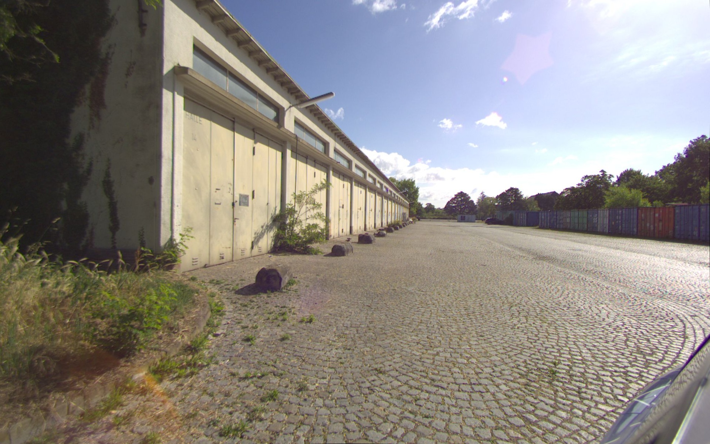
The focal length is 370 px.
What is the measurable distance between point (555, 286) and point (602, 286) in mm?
1386

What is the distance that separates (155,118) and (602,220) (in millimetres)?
45513

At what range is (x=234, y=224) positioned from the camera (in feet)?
31.8

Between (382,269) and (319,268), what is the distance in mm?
1621

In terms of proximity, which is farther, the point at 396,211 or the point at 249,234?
the point at 396,211

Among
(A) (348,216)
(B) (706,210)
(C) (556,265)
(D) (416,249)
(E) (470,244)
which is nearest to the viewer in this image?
(C) (556,265)

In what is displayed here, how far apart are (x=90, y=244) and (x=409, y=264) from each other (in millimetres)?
7506

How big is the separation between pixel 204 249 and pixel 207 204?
982 mm

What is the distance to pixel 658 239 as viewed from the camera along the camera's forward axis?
25.6 meters

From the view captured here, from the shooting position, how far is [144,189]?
6.87 meters

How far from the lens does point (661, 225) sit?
30234mm

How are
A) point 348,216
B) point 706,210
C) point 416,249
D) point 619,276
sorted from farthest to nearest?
point 706,210, point 348,216, point 416,249, point 619,276

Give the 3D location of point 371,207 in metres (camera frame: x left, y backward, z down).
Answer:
(-2.01, -34.35, -0.98)

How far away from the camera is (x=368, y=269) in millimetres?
9053

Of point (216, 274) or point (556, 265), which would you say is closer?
point (216, 274)

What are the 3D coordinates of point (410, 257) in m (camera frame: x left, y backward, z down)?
(-1.99, -12.22, 1.27)

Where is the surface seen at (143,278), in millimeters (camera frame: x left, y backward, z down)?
(3114, -5522, 879)

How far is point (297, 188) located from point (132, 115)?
25.3 ft

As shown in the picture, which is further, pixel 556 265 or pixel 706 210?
pixel 706 210

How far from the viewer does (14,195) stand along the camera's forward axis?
718 cm

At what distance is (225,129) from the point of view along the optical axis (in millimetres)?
9172

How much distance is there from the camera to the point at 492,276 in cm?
898

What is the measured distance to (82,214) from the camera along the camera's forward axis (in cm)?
712
